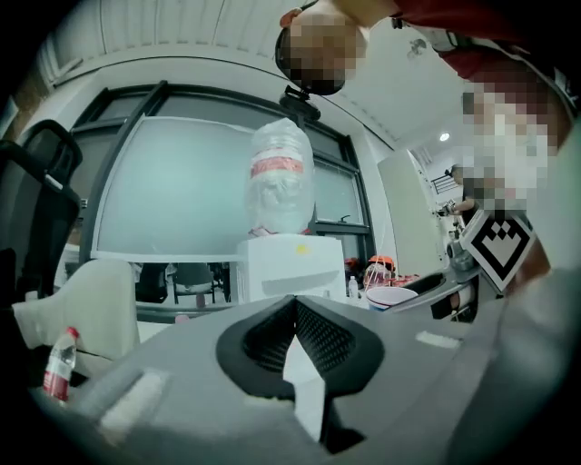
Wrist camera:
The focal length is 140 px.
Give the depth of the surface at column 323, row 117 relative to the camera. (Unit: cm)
155.2 centimetres.
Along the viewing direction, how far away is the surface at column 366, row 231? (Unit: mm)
1534 millimetres.
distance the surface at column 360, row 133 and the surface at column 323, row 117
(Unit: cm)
60.6 centimetres.
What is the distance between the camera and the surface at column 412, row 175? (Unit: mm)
1097 millimetres.
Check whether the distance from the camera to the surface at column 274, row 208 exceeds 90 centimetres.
No.
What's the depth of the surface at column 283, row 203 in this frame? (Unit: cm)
40.4 centimetres.
